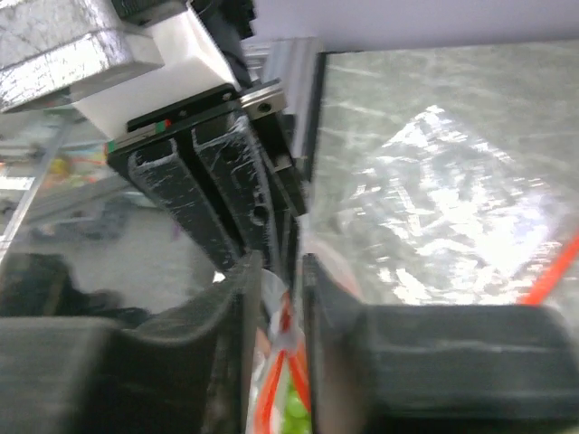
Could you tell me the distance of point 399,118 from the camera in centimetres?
56.2

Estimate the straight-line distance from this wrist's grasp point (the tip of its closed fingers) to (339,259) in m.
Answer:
0.337

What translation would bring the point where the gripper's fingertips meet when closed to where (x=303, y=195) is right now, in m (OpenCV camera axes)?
(0.007, -0.028, 0.059)

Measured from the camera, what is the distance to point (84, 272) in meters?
0.577

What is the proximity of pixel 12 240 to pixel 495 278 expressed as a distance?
76.4 centimetres

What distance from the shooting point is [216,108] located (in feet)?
0.457

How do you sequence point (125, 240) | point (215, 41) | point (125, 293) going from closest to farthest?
point (215, 41) < point (125, 293) < point (125, 240)

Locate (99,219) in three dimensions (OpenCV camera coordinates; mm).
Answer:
(-343, 8, 617)

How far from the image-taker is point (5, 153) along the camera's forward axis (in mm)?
685

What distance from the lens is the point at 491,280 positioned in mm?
426

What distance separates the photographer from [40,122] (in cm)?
73.5

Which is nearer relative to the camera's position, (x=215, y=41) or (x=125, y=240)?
(x=215, y=41)

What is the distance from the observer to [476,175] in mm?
491

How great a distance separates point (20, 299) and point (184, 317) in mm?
656

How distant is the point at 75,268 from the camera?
583 millimetres

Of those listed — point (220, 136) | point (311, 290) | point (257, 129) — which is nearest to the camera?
point (311, 290)

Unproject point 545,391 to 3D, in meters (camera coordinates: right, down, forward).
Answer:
(0.021, 0.015, 0.030)

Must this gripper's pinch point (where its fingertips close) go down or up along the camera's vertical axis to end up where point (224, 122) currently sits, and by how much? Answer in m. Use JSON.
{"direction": "up", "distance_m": 0.052}

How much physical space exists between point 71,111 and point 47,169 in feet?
0.473

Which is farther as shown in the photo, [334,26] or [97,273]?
[334,26]

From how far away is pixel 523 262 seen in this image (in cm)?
42.7

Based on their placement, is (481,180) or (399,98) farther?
(399,98)

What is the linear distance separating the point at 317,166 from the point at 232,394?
501mm

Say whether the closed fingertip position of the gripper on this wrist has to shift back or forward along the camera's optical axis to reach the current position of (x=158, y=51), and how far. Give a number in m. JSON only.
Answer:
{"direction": "back", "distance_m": 0.029}

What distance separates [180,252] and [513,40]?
670 mm

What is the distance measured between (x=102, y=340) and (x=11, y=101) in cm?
9.8

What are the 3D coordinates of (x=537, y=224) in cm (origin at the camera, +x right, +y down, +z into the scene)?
(30.5, 1.3, 44.5)
